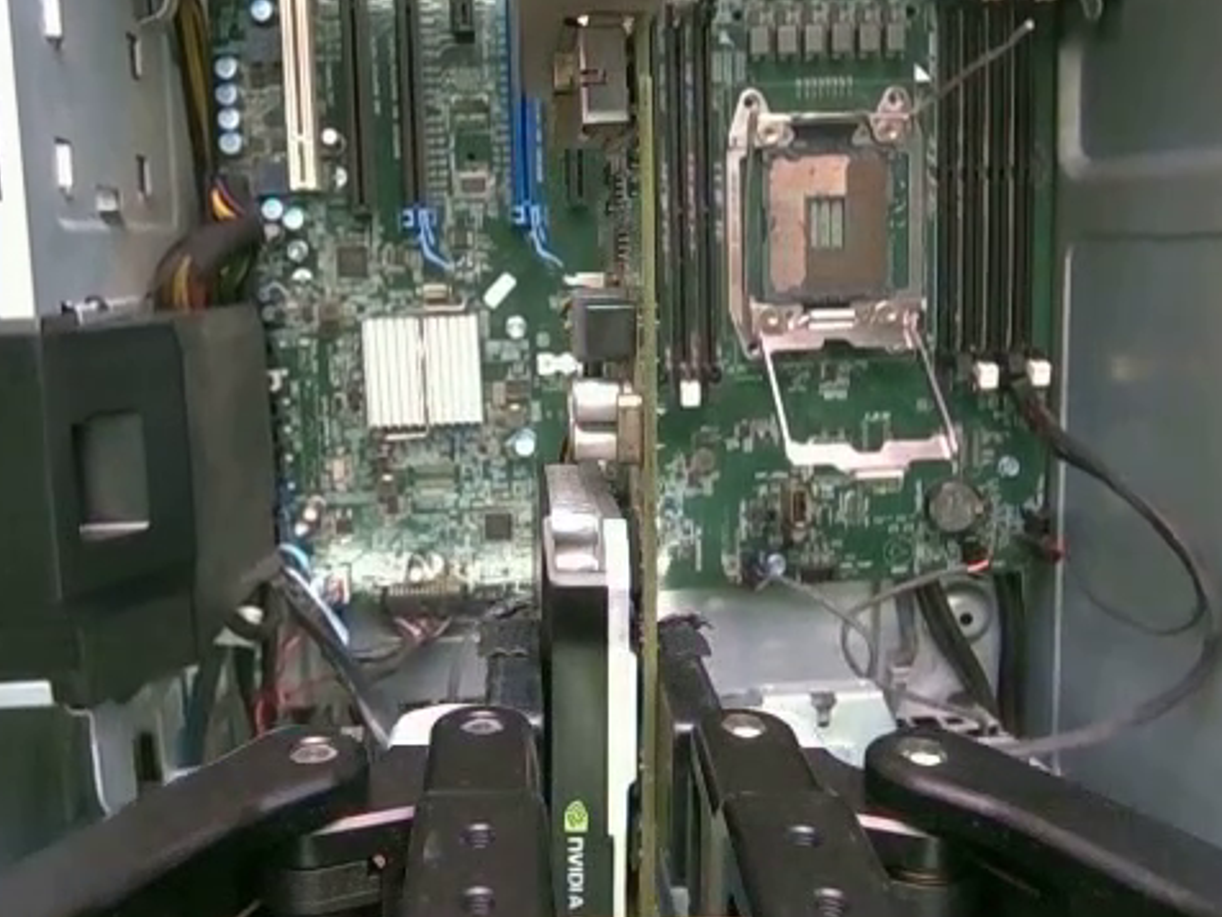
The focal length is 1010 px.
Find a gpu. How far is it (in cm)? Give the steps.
Position in the image: (589, 746)
Opposite edges: (546, 694), (636, 690)
Apparent span = √((636 − 546)² + (694 − 690)²) = 90 px
Physical span ≈ 1.1 cm
Depth = focal length × physical span / apparent span = 1010 × 1.1 / 90 = 12.3 cm
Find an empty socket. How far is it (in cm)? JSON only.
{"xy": [833, 219], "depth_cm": 38.9}
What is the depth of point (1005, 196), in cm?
39.0
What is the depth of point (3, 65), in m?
0.24
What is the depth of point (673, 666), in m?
0.13
